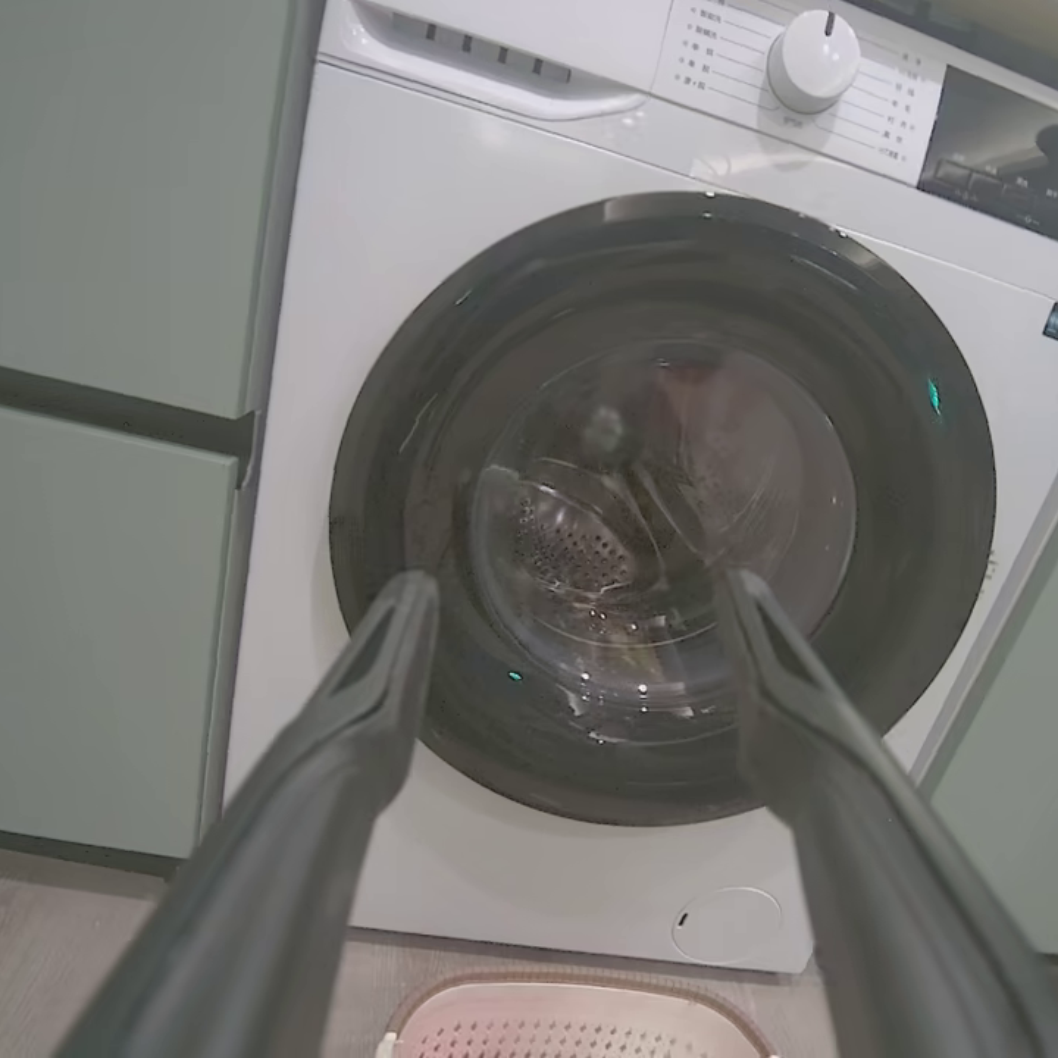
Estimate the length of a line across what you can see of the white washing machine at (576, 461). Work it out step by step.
Real span ≈ 59.4 cm
Edge pixels: (267, 421), (1031, 522)
Apparent span = √((1031 - 267)² + (522 - 421)²) = 771 px
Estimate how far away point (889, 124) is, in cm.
48.1
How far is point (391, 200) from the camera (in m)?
0.460
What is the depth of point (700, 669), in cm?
62.7
